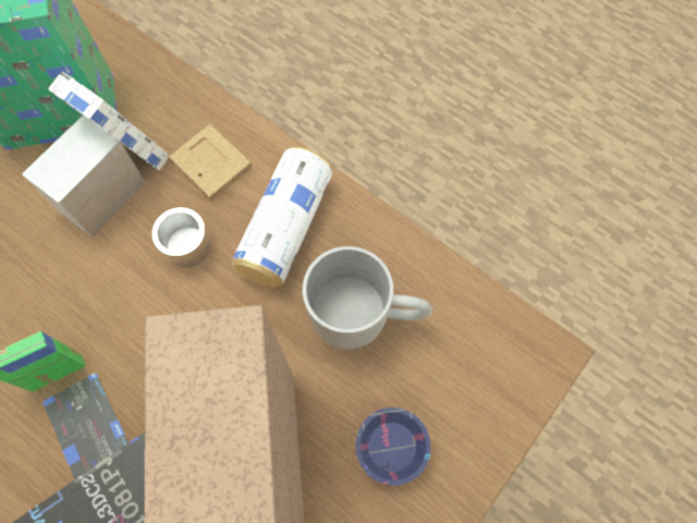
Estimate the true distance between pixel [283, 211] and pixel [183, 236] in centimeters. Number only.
11.5
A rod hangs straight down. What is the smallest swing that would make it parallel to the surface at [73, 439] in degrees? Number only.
90
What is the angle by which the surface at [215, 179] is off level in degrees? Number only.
0
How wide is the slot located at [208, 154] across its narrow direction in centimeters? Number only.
2.1
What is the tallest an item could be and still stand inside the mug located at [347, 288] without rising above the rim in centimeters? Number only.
7.0
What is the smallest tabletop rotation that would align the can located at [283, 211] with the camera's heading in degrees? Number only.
22
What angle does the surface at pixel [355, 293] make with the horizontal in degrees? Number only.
0
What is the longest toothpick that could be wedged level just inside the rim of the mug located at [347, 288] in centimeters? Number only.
7.3
